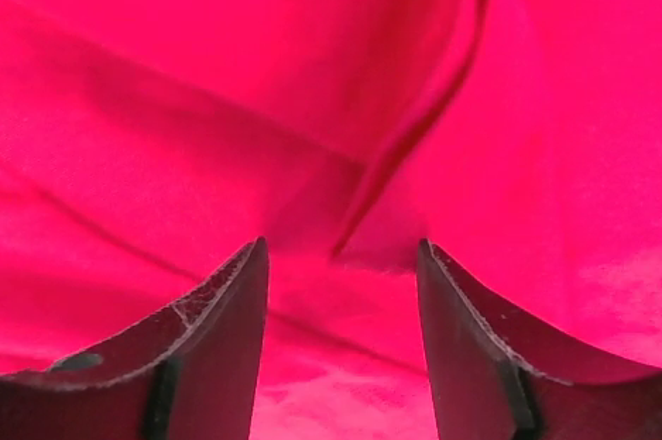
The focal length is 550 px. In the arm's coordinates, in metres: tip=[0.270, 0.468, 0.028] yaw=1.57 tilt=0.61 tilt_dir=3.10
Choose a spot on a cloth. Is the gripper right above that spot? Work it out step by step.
Cloth: pixel (514, 52)
Spot straight below the gripper: (340, 250)
Offset right in the image ~ 0.044 m
Offset up in the image ~ 0.054 m
Image right, in the arm's axes = (cos(yaw), sin(yaw)) = (cos(1.57), sin(1.57)) = (0.001, 1.000)
Image up, in the arm's axes = (-sin(yaw), cos(yaw)) = (-1.000, 0.001)
Move = offset right * image right + offset up * image up = 0.044 * (0.001, 1.000) + 0.054 * (-1.000, 0.001) = (-0.054, 0.044) m
Target = tip + move = (0.270, 0.468) + (-0.054, 0.044) = (0.216, 0.512) m
Length of the move = sqrt((-0.054)**2 + 0.044**2) = 0.070 m
Lined up (within 0.02 m)? 0.070 >= 0.02, so no
